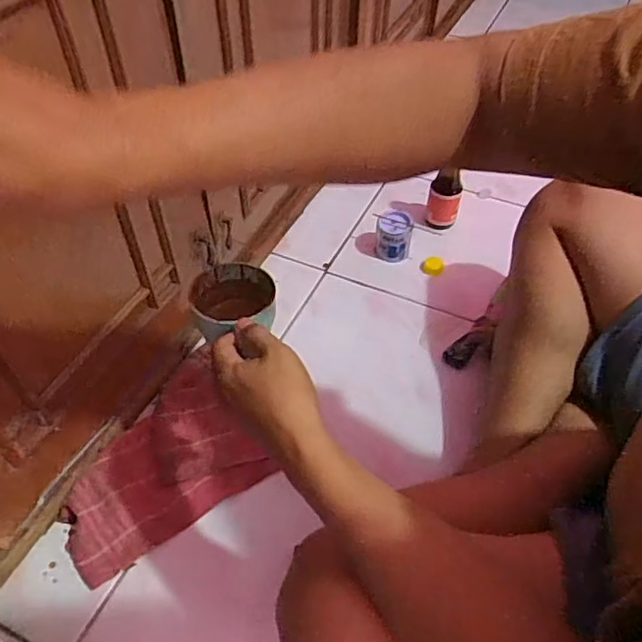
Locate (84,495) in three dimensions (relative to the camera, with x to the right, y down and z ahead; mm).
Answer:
(-267, 197, 653)

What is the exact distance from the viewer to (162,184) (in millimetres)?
305

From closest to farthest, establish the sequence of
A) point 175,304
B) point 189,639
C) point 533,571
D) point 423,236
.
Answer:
point 533,571 → point 189,639 → point 175,304 → point 423,236

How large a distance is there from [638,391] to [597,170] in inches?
14.92

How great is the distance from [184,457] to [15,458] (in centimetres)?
18.7

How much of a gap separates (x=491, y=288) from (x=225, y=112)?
696 mm

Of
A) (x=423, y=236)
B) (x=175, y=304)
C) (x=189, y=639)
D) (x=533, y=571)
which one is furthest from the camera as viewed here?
(x=423, y=236)

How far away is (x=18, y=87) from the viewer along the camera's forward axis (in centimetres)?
25.2

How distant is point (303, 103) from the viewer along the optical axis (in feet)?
1.060

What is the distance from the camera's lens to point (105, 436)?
0.705m

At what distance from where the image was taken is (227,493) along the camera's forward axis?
26.60 inches

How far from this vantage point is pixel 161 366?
0.777m

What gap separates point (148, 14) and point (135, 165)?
1.092ft

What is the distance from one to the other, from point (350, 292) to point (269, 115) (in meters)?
0.593

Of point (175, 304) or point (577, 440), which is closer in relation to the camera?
point (577, 440)

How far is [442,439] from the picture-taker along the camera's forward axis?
753 millimetres

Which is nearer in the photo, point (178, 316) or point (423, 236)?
point (178, 316)

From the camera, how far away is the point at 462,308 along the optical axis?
89.0 cm

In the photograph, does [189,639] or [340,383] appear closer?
[189,639]

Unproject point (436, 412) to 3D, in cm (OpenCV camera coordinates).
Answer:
(15.4, 12.3, 77.8)

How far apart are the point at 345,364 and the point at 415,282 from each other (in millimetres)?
198

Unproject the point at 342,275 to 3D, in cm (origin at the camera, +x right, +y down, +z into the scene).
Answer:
(3.4, -7.1, 91.7)

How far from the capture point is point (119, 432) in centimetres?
71.6
